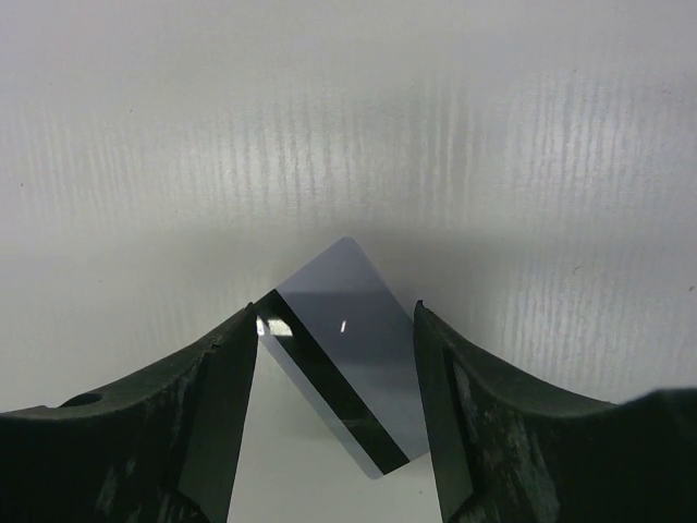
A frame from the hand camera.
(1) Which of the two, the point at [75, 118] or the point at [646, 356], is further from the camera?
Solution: The point at [75, 118].
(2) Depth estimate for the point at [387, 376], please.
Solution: 16.2cm.
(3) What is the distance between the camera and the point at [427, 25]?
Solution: 13.5cm.
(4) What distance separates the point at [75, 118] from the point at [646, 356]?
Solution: 22.6cm.
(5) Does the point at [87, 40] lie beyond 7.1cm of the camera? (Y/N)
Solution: Y.
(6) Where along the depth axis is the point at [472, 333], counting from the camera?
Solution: 15.2cm.
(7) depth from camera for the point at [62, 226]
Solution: 17.7cm.
